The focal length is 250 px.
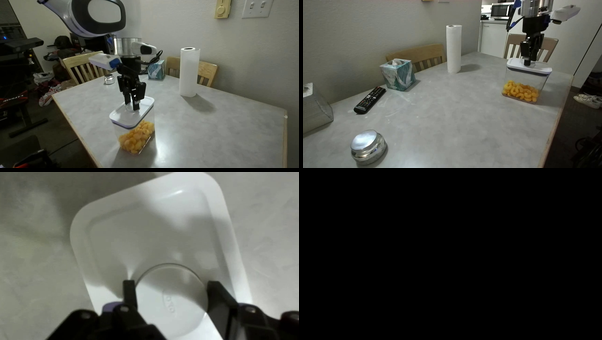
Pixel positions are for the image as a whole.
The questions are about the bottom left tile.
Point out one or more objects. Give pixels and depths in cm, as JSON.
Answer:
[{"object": "button", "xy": [170, 306], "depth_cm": 18.5}, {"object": "lid", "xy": [152, 234], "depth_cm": 19.8}]

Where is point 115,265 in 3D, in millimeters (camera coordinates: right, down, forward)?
(-27, 8, 199)

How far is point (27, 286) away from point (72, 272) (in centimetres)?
7.0

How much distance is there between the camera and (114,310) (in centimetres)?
12.0

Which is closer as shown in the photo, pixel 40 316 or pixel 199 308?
pixel 199 308

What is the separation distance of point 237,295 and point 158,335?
115 millimetres

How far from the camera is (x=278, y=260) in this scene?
34.1cm

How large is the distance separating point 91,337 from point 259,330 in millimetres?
69

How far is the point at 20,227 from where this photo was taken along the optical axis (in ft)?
1.075

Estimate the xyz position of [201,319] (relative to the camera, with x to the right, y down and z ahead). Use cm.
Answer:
(3.7, 4.6, 18.4)

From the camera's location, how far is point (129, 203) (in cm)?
19.2

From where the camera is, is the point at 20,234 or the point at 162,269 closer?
the point at 162,269

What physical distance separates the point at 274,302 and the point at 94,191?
27.9 centimetres

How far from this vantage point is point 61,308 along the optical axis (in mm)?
348

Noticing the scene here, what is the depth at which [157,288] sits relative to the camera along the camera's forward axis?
0.616 feet

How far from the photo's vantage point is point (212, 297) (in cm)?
16.0

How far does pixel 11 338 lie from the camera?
0.355 m

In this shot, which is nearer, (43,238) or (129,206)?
(129,206)
